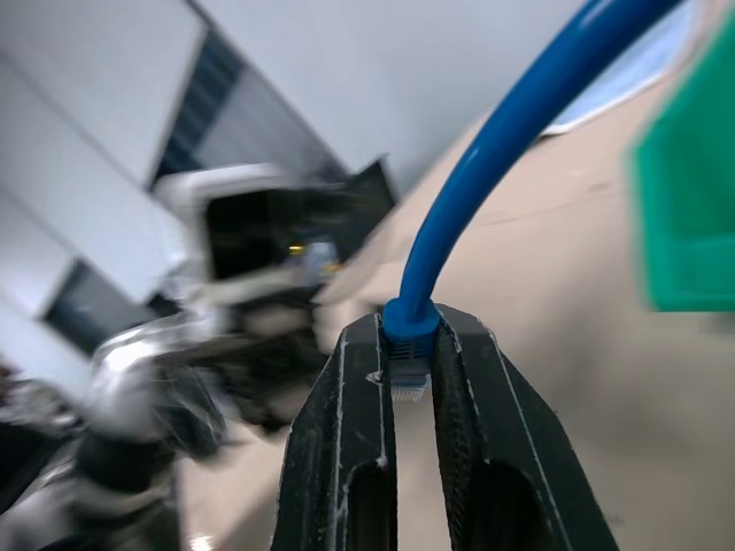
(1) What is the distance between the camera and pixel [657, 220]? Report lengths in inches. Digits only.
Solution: 6.6
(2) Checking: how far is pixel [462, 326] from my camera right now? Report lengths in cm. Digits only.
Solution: 8.3
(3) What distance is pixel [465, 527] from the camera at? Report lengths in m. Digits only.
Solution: 0.063
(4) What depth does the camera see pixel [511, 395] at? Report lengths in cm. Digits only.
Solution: 6.6
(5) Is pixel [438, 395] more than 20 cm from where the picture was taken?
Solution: No.
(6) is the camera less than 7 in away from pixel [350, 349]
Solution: Yes.
